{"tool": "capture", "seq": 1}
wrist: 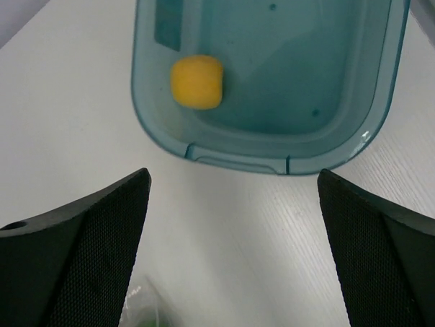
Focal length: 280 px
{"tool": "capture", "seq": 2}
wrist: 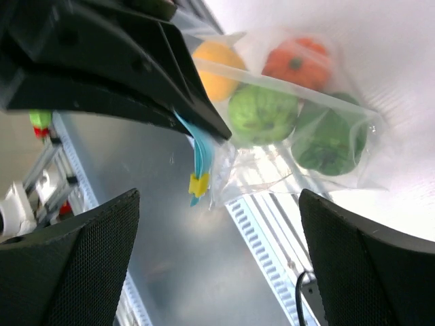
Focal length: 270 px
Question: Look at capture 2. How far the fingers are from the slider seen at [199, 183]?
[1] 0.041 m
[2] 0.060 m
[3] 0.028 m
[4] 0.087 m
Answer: [3] 0.028 m

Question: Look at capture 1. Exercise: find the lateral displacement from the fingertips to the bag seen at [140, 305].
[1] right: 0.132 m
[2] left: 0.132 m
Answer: [2] left: 0.132 m

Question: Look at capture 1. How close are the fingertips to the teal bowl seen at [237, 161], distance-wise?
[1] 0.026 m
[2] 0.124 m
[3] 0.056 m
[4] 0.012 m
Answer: [2] 0.124 m

